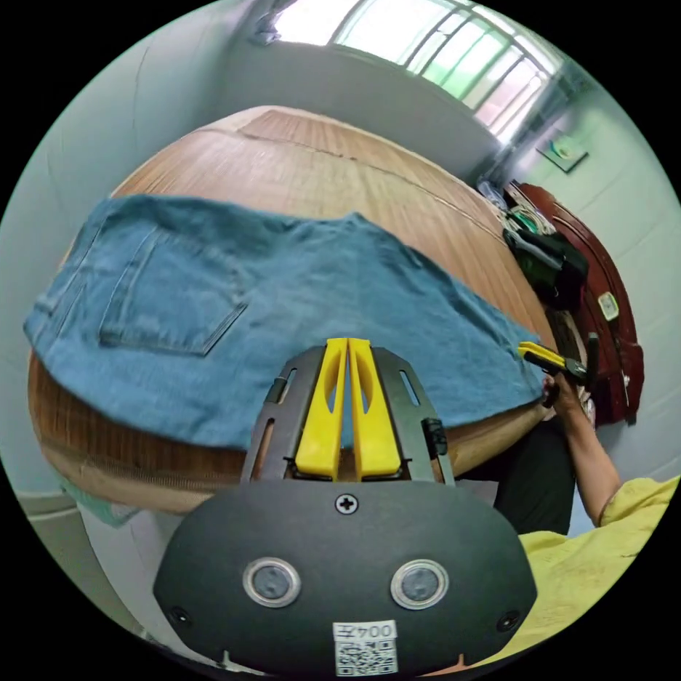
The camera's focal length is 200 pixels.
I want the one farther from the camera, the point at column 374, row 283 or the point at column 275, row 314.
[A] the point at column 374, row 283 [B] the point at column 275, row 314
A
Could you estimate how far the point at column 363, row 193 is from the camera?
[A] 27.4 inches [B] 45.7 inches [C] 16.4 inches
C
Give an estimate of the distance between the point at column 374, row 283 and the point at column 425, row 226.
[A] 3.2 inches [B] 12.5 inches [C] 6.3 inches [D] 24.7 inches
B
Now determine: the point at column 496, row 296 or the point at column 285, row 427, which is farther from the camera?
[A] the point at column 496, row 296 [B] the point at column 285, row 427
A
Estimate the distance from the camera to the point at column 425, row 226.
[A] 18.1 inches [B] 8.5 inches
A
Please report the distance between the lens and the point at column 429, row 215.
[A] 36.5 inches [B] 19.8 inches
B
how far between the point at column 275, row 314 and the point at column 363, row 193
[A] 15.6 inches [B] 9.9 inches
A
